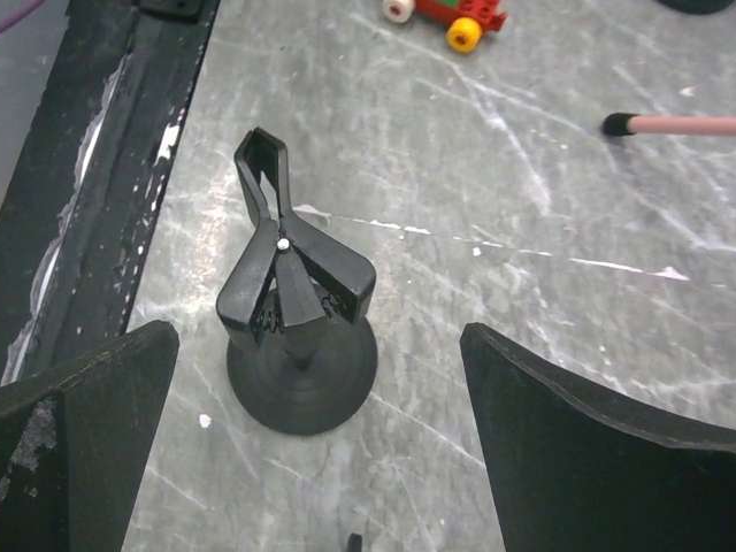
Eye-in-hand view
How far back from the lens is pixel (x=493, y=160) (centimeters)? Close to 43.1 centimeters.
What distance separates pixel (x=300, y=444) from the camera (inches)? Approximately 13.9 inches.
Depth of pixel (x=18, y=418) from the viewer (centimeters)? It's 7.6 centimeters away.
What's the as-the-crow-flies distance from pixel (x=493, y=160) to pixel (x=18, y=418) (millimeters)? roughly 409 millimeters
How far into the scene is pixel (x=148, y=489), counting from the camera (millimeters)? It's roughly 334 millimeters from the lens.
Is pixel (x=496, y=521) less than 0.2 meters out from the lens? no
